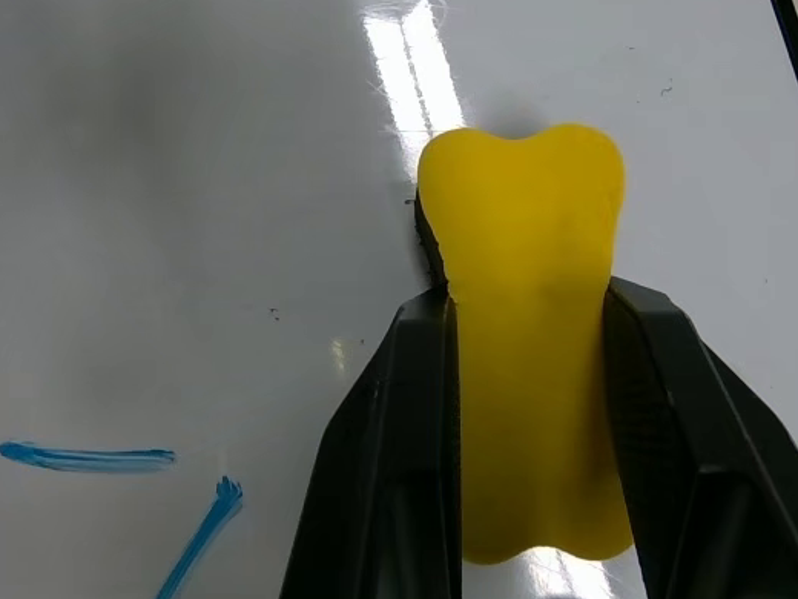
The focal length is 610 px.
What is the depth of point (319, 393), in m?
0.113
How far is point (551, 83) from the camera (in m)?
0.123
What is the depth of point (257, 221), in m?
0.113
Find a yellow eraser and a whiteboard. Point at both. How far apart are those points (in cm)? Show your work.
Yellow eraser: pixel (522, 212), depth ≈ 9.1 cm
Whiteboard: pixel (227, 62), depth ≈ 11.4 cm
Gap in the image plane ≈ 6.1 cm
Depth gap = 11.4 − 9.1 = 2.3 cm
Total distance = √(gap in the image plane² + depth gap²) = √(6.1² + 2.3²) = 6.5 cm
